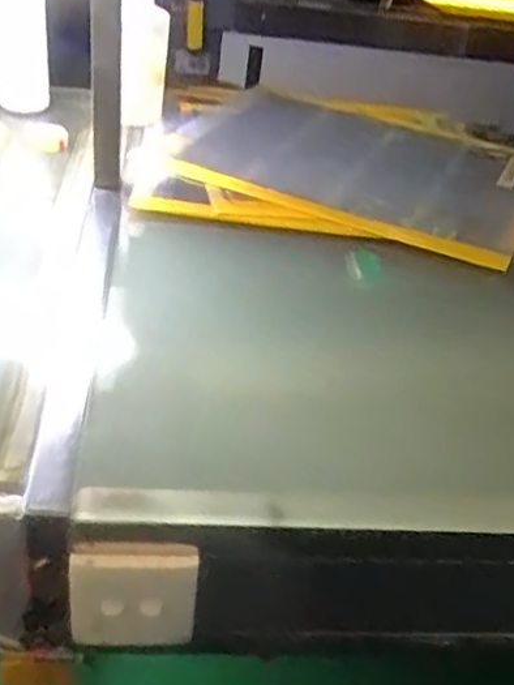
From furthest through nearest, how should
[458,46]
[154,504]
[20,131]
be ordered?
[458,46], [20,131], [154,504]

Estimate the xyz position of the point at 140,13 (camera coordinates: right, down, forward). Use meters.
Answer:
(-0.133, -0.373, 0.939)

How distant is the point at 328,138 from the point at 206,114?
0.16 m

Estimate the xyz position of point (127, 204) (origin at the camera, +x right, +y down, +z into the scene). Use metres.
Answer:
(-0.140, -0.149, 0.880)

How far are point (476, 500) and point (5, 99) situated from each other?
79.3 cm

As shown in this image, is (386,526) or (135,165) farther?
(135,165)

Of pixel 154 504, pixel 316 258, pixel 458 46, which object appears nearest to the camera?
pixel 154 504

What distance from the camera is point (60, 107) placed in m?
1.04

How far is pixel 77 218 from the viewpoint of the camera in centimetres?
92.5

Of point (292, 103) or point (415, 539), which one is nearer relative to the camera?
point (415, 539)

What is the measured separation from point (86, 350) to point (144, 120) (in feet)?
0.97

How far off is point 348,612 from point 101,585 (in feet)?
0.62

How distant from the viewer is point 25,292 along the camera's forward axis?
1013 millimetres

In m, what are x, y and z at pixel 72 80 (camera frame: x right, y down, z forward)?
(-0.225, -0.318, 1.001)

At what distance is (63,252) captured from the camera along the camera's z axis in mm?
952

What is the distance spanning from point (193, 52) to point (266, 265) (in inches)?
40.61

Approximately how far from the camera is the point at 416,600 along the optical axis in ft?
1.94

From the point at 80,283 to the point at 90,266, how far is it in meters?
0.03

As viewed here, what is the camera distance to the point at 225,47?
66.50 inches

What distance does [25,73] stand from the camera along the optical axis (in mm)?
1036

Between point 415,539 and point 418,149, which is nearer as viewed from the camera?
point 415,539

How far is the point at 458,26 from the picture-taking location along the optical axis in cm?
158.9

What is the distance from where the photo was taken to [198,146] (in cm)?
104.5
